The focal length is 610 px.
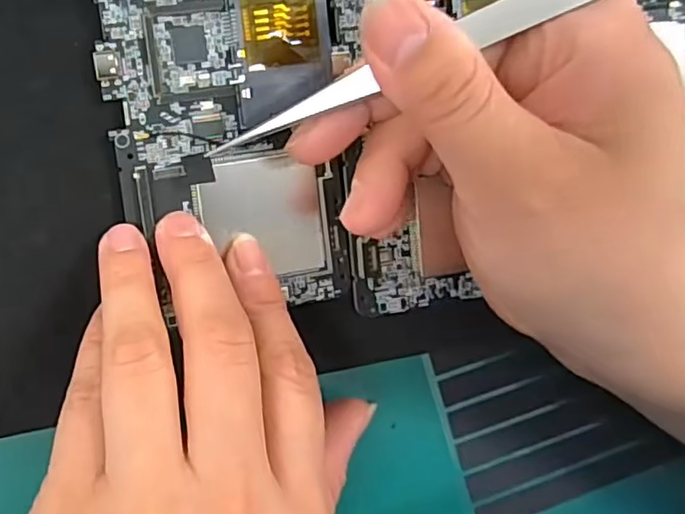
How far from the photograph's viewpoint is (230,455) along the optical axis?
0.147 metres

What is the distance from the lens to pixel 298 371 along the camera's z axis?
176mm

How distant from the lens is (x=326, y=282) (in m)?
0.215

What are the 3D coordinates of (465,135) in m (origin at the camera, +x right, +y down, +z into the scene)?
(0.028, -0.030, 0.154)

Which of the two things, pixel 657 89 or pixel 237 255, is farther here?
pixel 237 255

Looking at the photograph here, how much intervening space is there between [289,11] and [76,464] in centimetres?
14.5

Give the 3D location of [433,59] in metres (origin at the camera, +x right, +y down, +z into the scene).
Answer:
(0.021, -0.048, 0.151)

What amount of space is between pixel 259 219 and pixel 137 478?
151 mm

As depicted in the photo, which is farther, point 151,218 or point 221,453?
point 151,218

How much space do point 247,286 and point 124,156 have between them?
0.056 meters

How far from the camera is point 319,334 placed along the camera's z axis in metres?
0.216

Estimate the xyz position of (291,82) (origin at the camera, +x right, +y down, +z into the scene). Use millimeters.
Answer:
(-17, -56, 192)

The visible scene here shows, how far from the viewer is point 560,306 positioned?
169 millimetres

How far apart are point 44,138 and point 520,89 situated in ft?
0.451

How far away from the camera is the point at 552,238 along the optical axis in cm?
15.7

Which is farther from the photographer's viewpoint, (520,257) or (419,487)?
(419,487)

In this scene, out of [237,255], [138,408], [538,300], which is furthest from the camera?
[237,255]

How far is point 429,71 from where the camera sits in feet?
0.498

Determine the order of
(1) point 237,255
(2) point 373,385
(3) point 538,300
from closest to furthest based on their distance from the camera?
1. (3) point 538,300
2. (1) point 237,255
3. (2) point 373,385

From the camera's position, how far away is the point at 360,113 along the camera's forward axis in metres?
0.175

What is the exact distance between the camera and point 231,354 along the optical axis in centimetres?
15.4

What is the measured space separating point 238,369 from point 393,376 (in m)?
0.103
